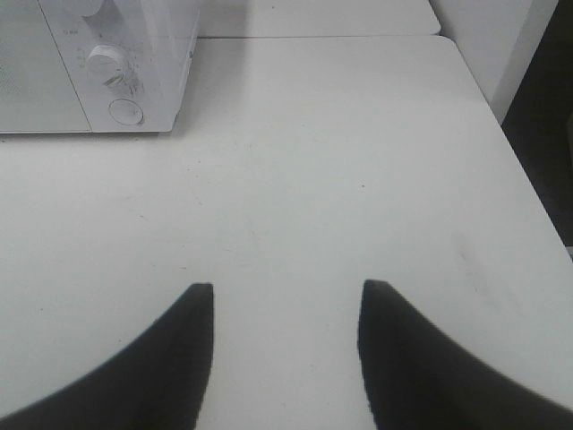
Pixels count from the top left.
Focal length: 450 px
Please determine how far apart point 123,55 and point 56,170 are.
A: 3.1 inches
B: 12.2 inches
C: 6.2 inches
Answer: C: 6.2 inches
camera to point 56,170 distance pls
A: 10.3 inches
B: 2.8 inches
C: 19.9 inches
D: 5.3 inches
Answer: C: 19.9 inches
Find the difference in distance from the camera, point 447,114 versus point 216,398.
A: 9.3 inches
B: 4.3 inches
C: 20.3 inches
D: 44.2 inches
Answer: A: 9.3 inches
